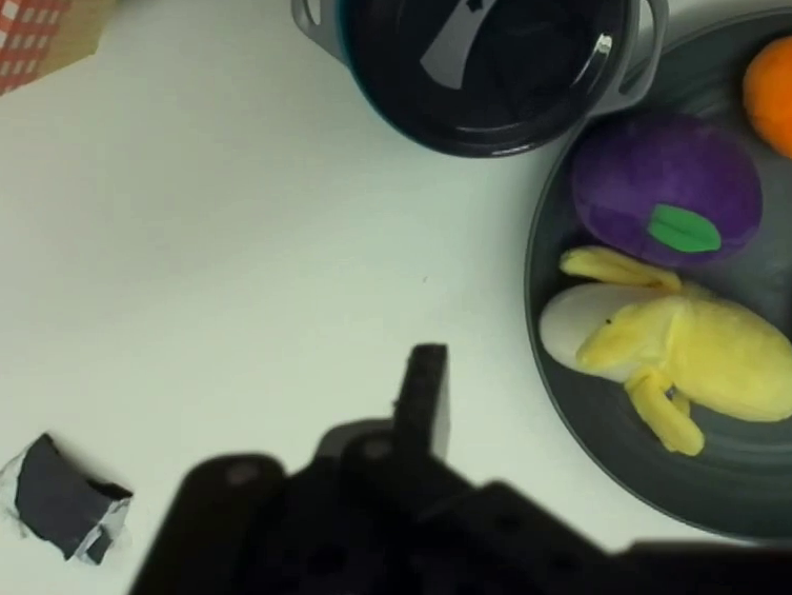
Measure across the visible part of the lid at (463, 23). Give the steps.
Physical size: about 11.1 cm
Endpoints: (343, 23), (627, 23)
Size in the image = 627 - 343 = 284 px
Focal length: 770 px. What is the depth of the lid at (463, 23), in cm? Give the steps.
Distance from the camera = focal length * physical size / size in the image = 770 * 11.1 / 284 = 30.1 cm
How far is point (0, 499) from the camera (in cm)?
43.1
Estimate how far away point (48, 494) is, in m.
0.425
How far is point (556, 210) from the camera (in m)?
0.365
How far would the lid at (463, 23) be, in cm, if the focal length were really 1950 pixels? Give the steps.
Distance from the camera = focal length * physical size / size in the image = 1950 * 11.1 / 284 = 76.2 cm
